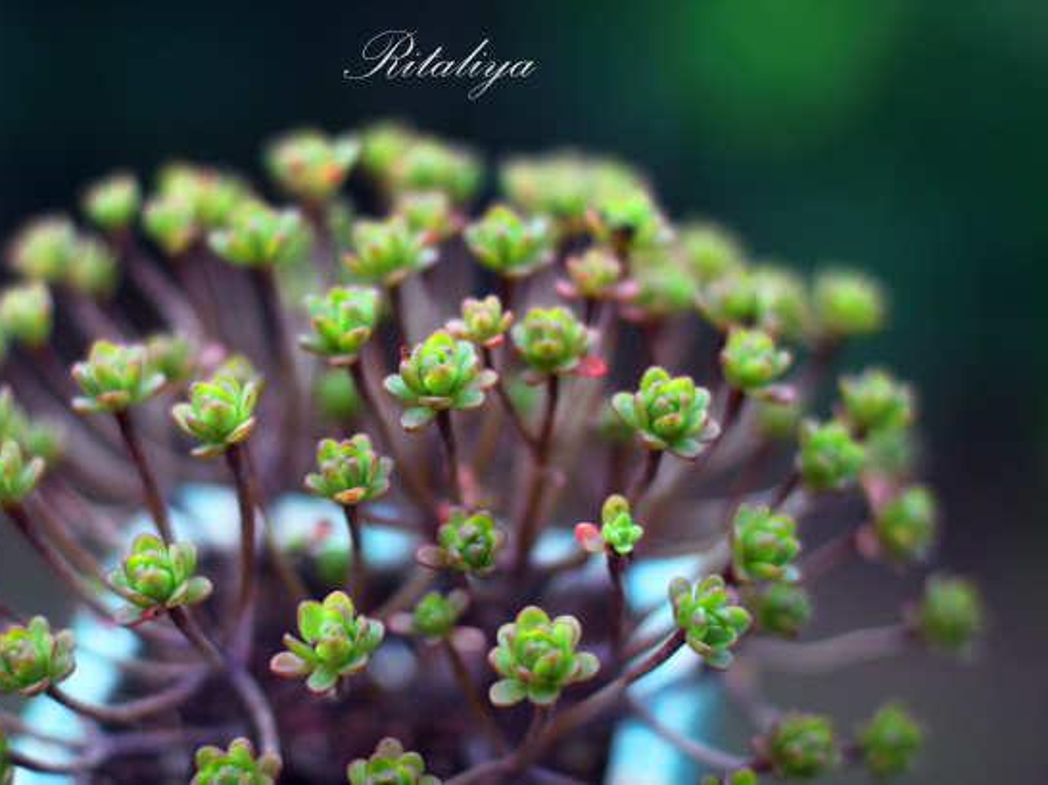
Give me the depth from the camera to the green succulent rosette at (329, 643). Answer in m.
0.236m
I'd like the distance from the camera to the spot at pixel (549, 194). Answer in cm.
28.8cm
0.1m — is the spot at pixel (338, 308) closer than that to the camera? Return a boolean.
False
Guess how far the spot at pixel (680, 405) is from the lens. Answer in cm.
24.2cm
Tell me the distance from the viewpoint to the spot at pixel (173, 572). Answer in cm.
23.9cm
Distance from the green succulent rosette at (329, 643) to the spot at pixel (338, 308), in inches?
1.7in
